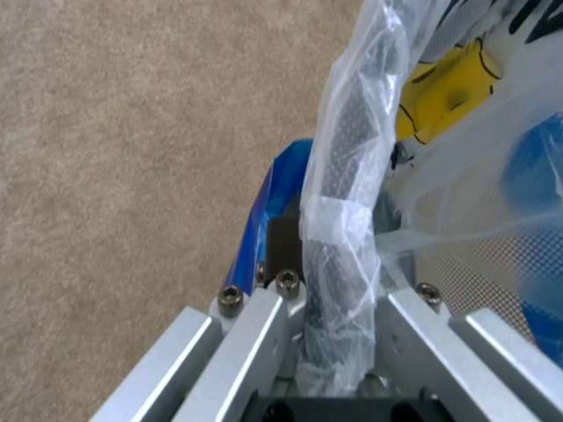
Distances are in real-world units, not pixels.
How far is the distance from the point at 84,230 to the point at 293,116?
1.055ft

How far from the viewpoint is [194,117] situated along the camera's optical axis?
1.396ft

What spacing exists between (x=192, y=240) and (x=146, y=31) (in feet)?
0.855

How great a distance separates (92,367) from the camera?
31.9 cm

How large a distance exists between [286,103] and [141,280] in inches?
11.68

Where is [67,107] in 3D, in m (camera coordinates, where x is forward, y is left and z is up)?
(0.380, 0.288, 0.107)

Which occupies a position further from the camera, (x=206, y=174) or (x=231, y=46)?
(x=231, y=46)

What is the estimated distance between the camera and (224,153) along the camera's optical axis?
1.394 feet

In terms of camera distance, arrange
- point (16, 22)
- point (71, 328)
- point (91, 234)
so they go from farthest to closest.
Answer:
point (16, 22)
point (91, 234)
point (71, 328)

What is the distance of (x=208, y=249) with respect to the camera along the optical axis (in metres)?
0.386

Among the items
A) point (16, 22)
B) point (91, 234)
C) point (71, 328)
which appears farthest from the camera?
point (16, 22)

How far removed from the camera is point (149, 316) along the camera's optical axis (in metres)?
0.347

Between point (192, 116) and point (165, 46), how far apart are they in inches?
3.94

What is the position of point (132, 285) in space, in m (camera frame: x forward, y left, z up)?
(0.350, 0.184, -0.066)

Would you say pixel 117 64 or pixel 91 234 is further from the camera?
pixel 117 64

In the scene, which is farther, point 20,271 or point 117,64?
point 117,64

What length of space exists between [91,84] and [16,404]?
0.993ft

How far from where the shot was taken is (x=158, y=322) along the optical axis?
1.144ft

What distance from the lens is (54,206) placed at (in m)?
0.348

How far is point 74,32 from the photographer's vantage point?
40.6cm

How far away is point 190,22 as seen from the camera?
464mm

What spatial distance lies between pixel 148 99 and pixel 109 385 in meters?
0.285

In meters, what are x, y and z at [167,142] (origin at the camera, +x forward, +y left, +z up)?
(0.405, 0.162, 0.075)
